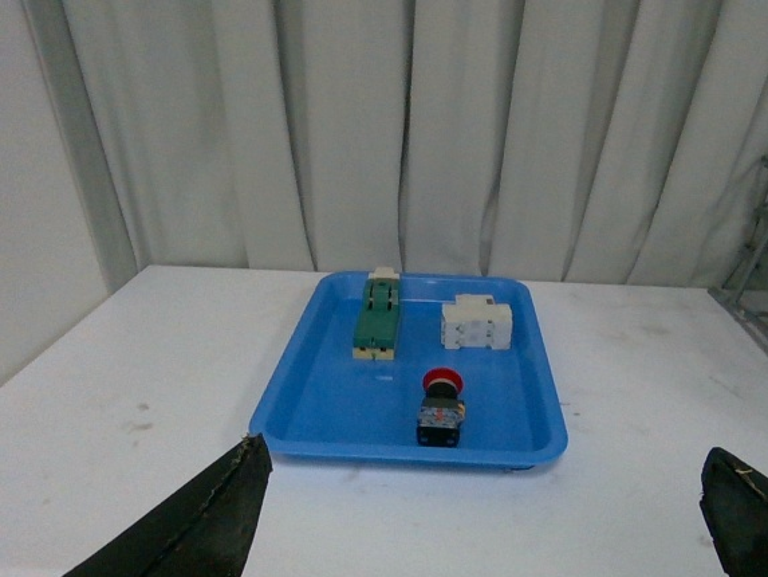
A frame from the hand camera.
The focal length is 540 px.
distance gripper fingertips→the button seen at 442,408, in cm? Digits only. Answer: 36.4
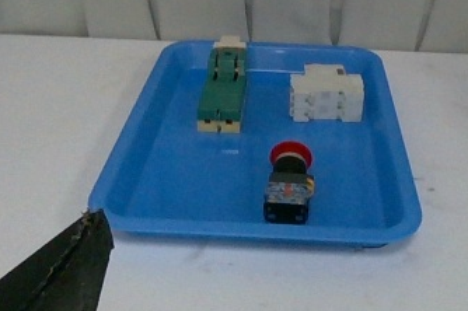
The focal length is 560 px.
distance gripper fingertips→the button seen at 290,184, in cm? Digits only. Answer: 36.2
